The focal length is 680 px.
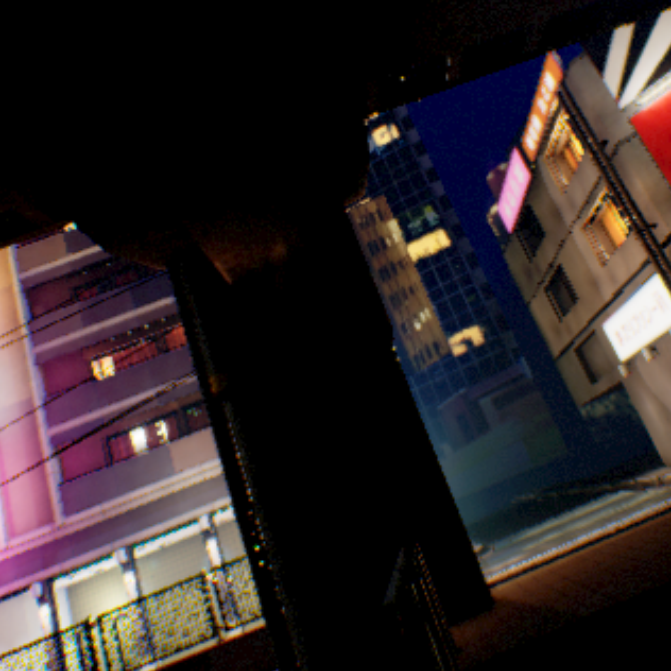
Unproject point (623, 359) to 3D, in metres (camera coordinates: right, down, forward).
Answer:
(10.32, 0.79, 24.16)

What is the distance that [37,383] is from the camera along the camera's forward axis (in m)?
26.0

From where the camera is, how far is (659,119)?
686 inches

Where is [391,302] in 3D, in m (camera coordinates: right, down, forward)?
(4.47, -2.77, 52.88)

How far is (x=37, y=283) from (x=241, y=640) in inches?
725

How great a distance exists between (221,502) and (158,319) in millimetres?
7048

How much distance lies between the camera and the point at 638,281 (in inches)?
820

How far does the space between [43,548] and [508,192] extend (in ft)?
73.6

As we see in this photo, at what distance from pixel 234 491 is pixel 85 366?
1751 cm

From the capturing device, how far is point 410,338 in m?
51.7

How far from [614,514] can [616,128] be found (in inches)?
420

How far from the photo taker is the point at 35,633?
1126 inches

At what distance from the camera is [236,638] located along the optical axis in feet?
44.4

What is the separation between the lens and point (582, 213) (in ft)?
74.8

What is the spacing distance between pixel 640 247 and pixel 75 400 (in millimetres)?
20069

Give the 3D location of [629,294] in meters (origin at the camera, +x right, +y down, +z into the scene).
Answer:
(9.68, -1.41, 21.86)

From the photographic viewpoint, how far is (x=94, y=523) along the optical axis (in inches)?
982

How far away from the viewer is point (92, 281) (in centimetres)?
2851
